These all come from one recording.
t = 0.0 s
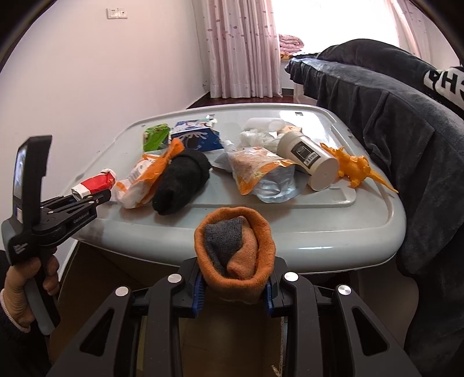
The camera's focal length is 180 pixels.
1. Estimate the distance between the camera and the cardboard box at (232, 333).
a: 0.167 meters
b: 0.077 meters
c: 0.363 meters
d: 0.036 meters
c
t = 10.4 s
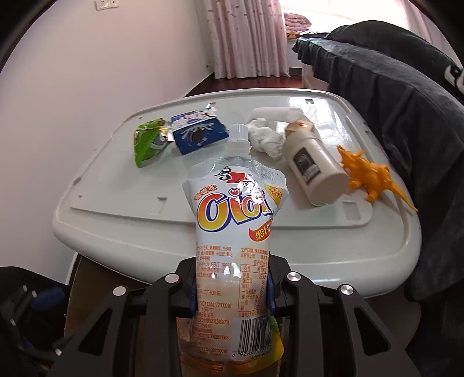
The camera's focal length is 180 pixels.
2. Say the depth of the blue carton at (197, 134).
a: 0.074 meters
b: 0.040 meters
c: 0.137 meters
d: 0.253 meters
d
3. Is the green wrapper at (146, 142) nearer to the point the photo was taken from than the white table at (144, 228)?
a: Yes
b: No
b
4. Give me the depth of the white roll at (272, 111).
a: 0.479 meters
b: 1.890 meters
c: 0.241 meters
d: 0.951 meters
c
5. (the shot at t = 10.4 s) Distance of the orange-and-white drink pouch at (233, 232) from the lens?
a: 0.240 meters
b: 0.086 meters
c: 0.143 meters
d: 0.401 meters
b
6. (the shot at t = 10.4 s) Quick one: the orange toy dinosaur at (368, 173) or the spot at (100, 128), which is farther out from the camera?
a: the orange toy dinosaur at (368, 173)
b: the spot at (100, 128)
b
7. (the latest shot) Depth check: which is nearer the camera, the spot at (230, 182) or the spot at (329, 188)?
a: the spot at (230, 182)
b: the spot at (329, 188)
a
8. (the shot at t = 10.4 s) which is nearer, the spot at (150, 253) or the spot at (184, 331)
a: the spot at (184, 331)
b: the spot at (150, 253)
a
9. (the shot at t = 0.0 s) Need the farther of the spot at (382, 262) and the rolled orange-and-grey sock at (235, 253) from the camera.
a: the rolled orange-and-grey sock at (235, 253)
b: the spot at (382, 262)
b
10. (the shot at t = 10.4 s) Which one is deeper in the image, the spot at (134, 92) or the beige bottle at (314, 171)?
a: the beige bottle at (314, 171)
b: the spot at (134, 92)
b
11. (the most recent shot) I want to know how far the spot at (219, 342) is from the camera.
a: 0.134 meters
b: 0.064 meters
b
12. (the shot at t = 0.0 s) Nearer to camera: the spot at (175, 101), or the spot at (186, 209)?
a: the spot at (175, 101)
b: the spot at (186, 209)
b
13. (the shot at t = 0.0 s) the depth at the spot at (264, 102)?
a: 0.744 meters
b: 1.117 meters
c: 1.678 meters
c
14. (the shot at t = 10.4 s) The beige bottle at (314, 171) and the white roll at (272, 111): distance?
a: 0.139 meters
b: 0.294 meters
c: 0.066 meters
a
